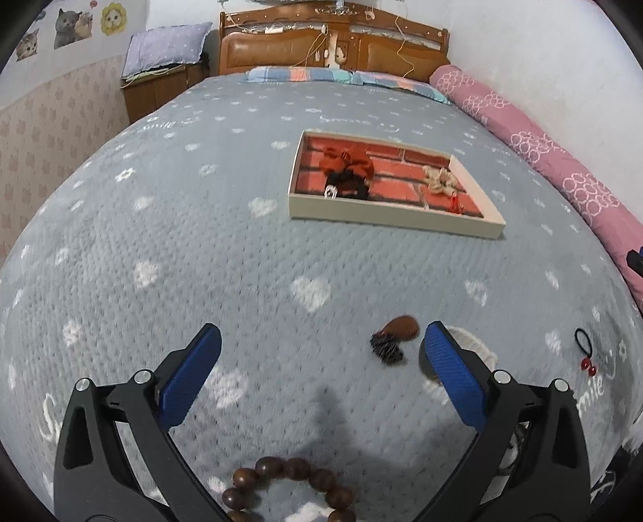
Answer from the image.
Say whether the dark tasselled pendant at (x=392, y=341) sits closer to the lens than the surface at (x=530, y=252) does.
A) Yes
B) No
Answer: A
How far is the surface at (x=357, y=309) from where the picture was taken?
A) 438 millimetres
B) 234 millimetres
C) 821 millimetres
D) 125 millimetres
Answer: B
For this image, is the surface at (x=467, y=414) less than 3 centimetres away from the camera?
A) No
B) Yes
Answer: A
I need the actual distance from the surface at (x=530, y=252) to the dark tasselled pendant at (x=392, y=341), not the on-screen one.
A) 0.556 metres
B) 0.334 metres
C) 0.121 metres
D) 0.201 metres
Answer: B
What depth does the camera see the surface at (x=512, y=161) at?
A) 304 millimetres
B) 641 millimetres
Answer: B
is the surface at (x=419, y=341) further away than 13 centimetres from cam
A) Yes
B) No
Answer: A
